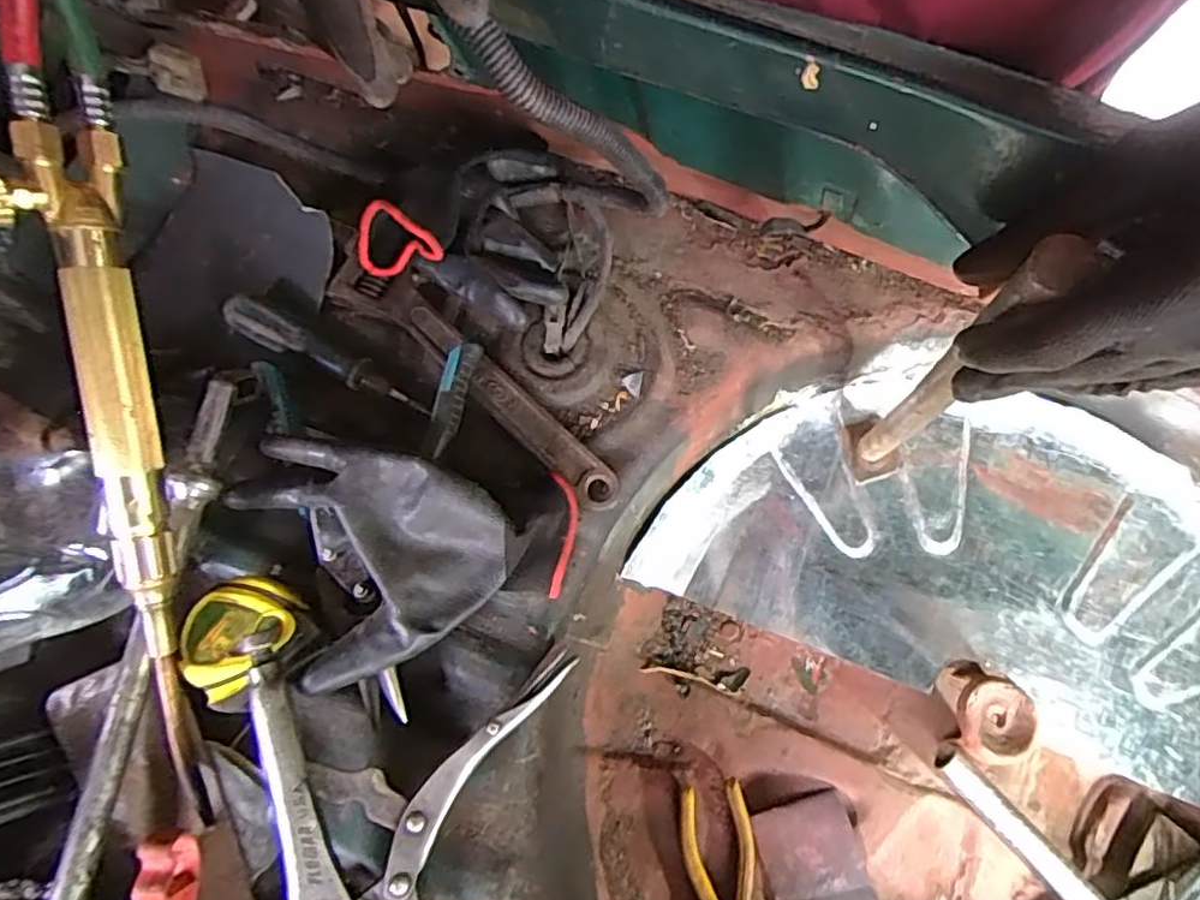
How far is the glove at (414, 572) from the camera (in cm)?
41.3
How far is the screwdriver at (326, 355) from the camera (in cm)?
46.4
